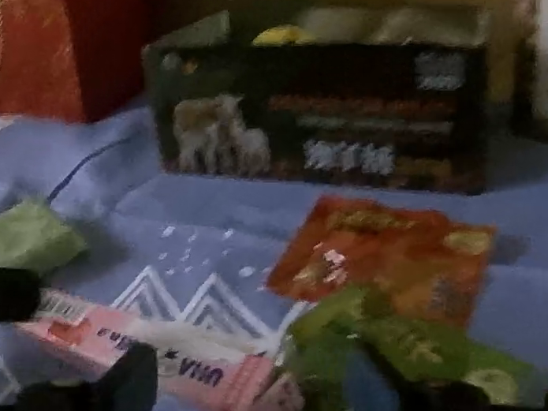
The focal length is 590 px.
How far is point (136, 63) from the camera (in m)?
0.51
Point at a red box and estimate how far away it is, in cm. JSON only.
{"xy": [49, 39], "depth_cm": 43.9}
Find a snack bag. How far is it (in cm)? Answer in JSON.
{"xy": [425, 260], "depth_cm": 23.6}
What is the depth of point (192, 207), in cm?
31.8
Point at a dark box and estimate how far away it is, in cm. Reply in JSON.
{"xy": [377, 100], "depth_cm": 29.1}
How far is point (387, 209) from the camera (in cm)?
27.1
